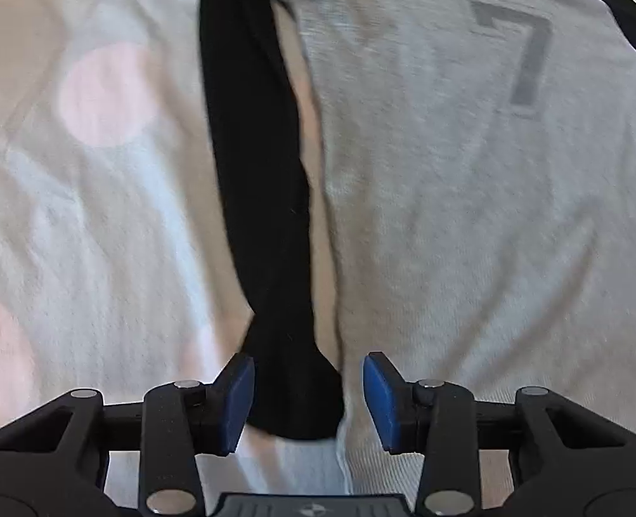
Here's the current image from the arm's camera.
* **closer: the surface at column 146, row 98 or the grey raglan shirt @ column 487, row 184:** The surface at column 146, row 98.
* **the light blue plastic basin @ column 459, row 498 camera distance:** Can't see any light blue plastic basin.
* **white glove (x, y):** Not found.
